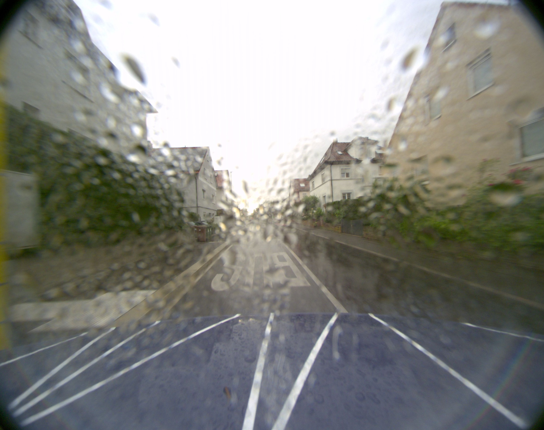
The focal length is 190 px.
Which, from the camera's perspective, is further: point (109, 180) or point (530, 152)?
point (530, 152)

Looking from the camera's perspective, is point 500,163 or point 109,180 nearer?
point 109,180

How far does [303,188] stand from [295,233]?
12.2 meters

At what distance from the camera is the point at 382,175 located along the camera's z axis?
22.4 metres

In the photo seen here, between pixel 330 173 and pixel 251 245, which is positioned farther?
pixel 330 173

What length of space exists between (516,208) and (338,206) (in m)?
11.0

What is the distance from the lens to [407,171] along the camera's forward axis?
1016 centimetres

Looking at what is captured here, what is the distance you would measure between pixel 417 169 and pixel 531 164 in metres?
4.16

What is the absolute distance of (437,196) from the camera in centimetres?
846

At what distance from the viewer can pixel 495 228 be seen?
486 cm

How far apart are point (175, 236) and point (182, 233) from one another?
0.81 m

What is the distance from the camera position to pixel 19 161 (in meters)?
3.20

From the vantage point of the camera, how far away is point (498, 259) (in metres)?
4.71

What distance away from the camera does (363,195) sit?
2234 cm

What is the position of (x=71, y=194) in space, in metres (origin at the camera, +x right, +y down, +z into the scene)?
(-4.32, -0.49, 4.09)

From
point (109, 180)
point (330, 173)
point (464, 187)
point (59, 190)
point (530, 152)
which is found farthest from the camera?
point (330, 173)

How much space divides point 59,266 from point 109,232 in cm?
123

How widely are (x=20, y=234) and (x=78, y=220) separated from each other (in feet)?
8.70

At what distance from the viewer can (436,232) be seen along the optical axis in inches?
244

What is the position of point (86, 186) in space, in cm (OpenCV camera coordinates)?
(-435, -71, 445)

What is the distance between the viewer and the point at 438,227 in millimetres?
6139

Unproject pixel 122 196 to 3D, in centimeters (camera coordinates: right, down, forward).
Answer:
(-439, -61, 556)

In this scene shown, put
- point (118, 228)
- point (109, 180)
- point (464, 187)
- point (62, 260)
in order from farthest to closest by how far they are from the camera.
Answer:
point (464, 187), point (118, 228), point (109, 180), point (62, 260)
